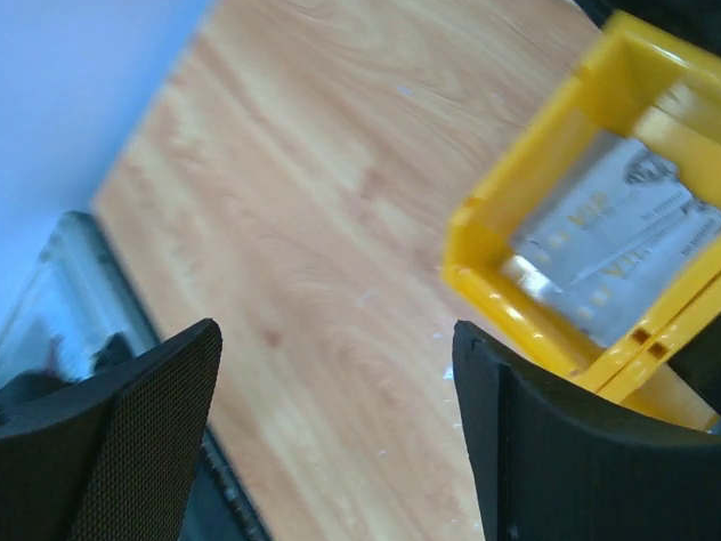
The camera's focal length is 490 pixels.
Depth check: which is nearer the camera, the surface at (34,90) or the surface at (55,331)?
The surface at (34,90).
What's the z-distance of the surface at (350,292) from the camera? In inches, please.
Approximately 16.3 inches.
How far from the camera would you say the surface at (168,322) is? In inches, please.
Approximately 20.9 inches.
